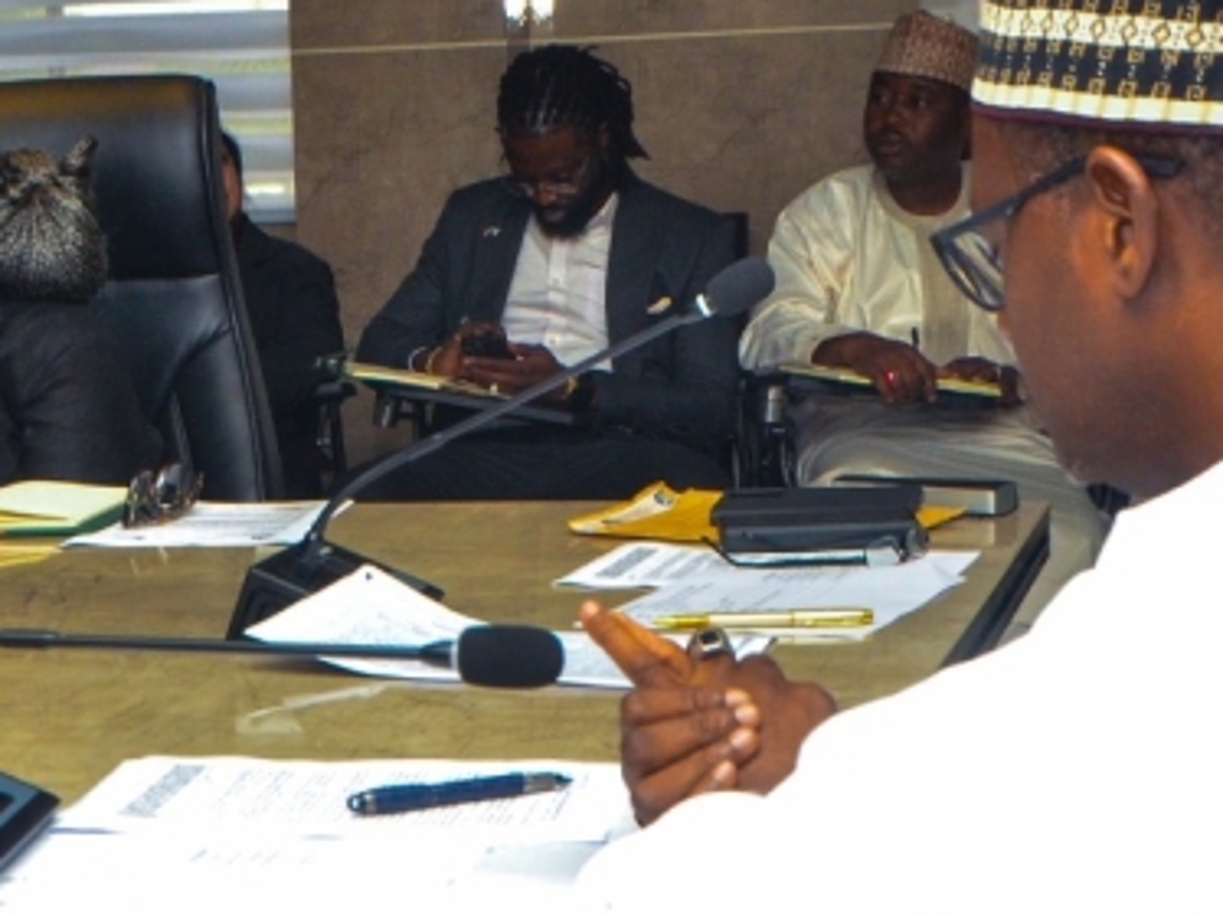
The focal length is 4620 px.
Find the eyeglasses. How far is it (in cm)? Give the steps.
Location: (992, 230)
Opposite edges: (943, 273), (1178, 158)
Span in pixels = sqrt((1178 - 943)^2 + (273 - 158)^2) = 262 px
Actual span: about 12.7 cm
Depth = focal length * actual span / span in pixels = 4620 * 12.7 / 262 = 223.9 cm
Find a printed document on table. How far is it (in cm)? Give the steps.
Location: (331, 796)
Opposite edges: (63, 809), (626, 803)
Span in pixels = sqrt((626 - 63)^2 + (809 - 803)^2) = 563 px
Actual span: about 30.3 cm
Depth = focal length * actual span / span in pixels = 4620 * 30.3 / 563 = 248.6 cm
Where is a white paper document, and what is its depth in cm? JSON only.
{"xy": [276, 875], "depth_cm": 231.0}
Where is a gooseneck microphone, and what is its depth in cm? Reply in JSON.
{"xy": [4, 812], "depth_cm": 238.6}
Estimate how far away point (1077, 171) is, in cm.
216.2
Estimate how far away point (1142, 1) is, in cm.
215.0
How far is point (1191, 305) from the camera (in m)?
2.117
